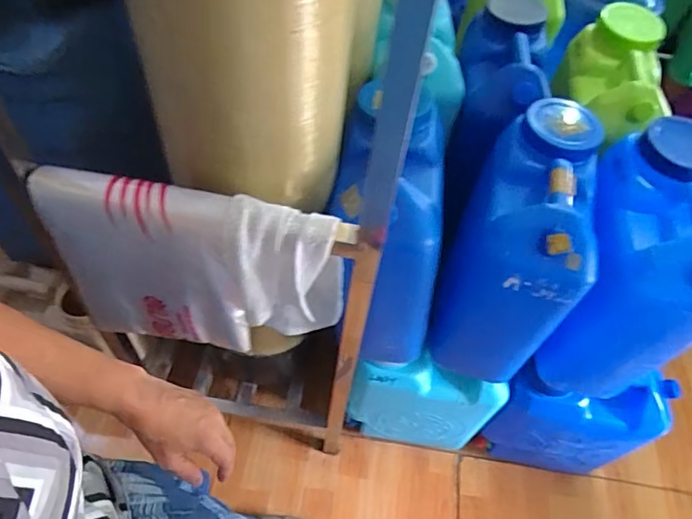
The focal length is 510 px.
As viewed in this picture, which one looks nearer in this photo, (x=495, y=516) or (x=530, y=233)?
(x=530, y=233)

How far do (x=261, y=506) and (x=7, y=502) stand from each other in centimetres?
112.5

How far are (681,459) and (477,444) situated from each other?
613mm

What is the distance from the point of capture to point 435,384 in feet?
3.424

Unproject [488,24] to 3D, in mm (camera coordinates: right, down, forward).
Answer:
(291, -480, 1040)

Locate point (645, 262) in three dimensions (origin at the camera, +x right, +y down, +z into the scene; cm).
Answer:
(43.8, 0.4, 74.3)

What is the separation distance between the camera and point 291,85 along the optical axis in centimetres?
56.3

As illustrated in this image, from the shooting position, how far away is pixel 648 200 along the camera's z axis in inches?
31.57

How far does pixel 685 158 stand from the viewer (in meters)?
0.781

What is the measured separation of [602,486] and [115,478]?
4.232ft

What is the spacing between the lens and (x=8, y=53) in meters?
0.709

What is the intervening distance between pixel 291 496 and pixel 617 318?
896 mm

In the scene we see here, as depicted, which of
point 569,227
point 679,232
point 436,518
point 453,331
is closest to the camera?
point 569,227

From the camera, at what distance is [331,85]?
0.622 metres

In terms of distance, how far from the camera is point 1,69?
2.340ft

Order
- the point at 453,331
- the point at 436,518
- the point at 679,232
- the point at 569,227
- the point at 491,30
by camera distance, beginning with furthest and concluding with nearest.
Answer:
1. the point at 436,518
2. the point at 491,30
3. the point at 453,331
4. the point at 679,232
5. the point at 569,227

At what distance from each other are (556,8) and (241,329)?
1.040 metres

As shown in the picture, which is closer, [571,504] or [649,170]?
[649,170]

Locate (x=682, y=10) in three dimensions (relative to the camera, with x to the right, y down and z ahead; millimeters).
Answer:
(1301, -964, 1965)

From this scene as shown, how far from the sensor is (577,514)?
4.309 ft

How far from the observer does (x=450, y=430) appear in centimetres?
120.0

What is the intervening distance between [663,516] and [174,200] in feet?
4.897

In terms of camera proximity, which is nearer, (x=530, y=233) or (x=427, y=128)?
(x=530, y=233)
